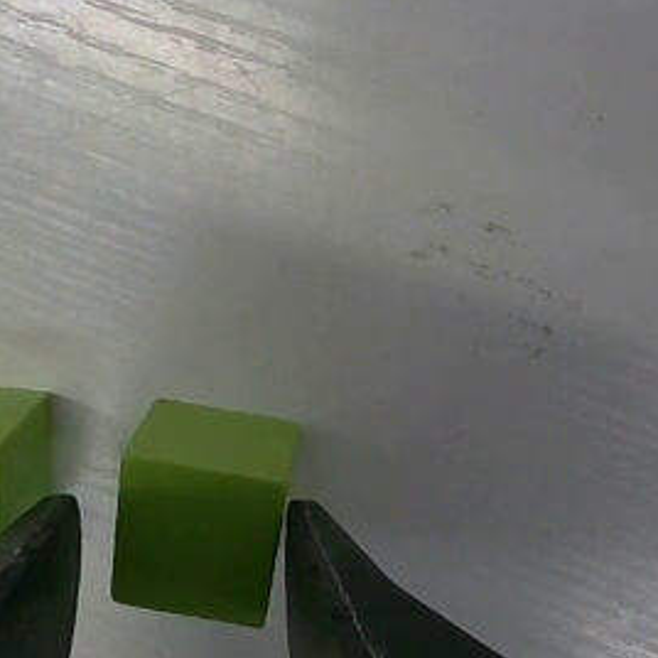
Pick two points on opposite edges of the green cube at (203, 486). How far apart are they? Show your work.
Actual span ≈ 3.2 cm
Edge pixels: (180, 611), (218, 411)
Span in the image = √((218 − 180)² + (611 − 411)²) = 204 px
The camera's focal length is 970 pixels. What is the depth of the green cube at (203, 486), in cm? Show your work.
Distance = focal length × actual span ÷ span in the image = 970 × 3.2 ÷ 204 = 15.2 cm
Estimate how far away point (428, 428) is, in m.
0.156
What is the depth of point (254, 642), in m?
0.174
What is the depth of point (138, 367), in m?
0.160
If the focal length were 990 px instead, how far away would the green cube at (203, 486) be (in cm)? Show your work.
Distance = focal length × actual span ÷ span in the image = 990 × 3.2 ÷ 204 = 15.5 cm
